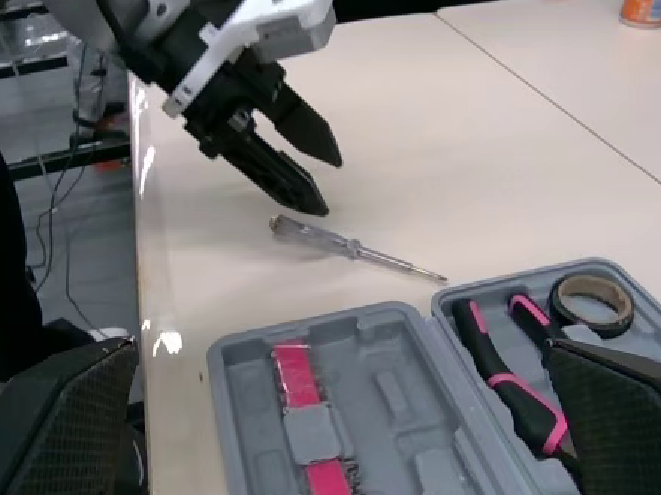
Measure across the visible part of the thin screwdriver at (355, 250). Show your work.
Physical size ≈ 12.8 cm
Endpoints: (269, 222), (447, 281)
Size in the image = √((447 − 269)² + (281 − 222)²) = 188 px
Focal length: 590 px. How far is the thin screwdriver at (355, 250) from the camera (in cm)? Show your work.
Depth = focal length × physical size ÷ size in the image = 590 × 12.8 ÷ 188 = 40.2 cm
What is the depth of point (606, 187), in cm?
43.3
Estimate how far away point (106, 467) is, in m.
0.085
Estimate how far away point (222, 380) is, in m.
0.302
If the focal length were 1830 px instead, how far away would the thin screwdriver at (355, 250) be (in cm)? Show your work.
Depth = focal length × physical size ÷ size in the image = 1830 × 12.8 ÷ 188 = 124.6 cm
